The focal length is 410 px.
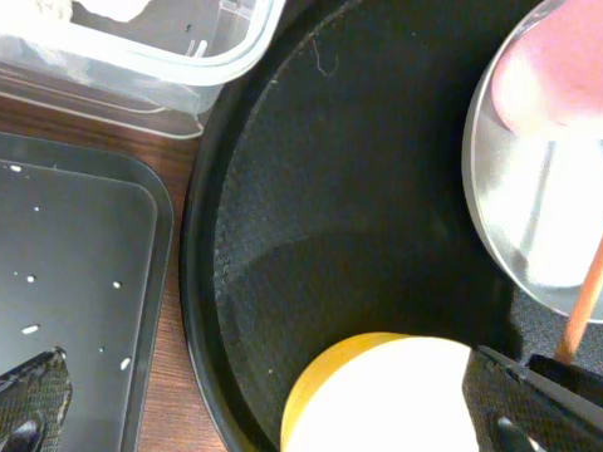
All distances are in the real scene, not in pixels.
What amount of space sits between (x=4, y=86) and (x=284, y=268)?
15.6 centimetres

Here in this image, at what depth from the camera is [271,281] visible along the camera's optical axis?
0.689 feet

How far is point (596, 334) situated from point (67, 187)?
1.027 feet

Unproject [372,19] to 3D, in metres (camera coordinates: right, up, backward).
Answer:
(0.037, 0.108, -0.216)

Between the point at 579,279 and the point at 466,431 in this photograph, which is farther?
the point at 579,279

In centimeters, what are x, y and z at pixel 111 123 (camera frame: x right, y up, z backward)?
(-9.0, 4.8, -18.6)

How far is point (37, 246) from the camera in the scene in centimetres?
17.9

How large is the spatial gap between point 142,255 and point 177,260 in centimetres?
1.7

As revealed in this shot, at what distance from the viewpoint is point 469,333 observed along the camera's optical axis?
0.791ft

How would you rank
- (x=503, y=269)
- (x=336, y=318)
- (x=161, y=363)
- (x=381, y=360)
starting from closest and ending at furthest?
1. (x=381, y=360)
2. (x=161, y=363)
3. (x=336, y=318)
4. (x=503, y=269)

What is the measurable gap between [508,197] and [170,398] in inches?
8.41

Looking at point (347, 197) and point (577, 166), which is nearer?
point (347, 197)

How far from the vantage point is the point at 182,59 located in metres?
0.099

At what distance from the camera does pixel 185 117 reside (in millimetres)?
193

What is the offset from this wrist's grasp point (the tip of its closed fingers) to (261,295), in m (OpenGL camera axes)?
(-0.012, -0.002, -0.114)

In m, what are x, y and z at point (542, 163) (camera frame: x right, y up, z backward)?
(0.138, 0.036, -0.244)

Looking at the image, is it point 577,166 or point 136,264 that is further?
point 577,166

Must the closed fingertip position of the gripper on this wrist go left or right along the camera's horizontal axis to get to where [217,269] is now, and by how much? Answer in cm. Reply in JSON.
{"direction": "left", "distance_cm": 3.4}

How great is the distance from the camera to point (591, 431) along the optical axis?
63 millimetres

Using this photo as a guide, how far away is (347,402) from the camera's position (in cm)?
16.9

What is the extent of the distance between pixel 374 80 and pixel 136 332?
0.581ft

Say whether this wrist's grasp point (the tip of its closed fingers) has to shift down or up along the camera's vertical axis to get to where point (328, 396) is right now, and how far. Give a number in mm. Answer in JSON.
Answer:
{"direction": "down", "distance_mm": 35}

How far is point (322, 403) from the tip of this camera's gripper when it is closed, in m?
0.083

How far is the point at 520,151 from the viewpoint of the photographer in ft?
0.787

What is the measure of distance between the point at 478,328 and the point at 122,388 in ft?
0.645

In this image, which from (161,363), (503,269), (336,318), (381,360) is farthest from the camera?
(503,269)

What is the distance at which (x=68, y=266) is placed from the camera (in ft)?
0.601
